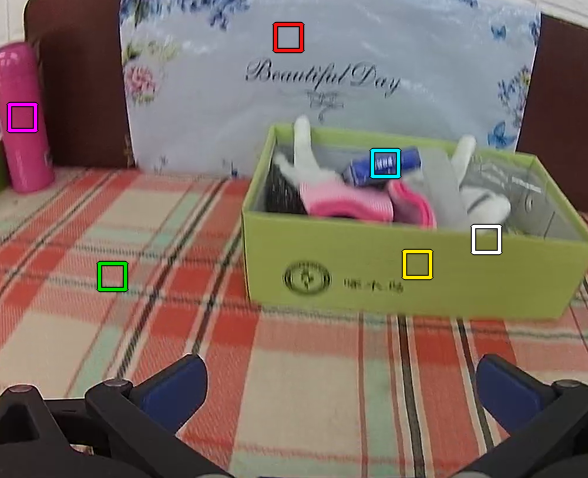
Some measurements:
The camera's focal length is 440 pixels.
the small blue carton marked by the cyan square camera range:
32.2 centimeters
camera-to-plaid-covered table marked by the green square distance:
36.6 centimeters
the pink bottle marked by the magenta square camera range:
45.7 centimeters
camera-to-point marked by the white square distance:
28.6 centimeters
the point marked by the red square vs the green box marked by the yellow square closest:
The green box marked by the yellow square
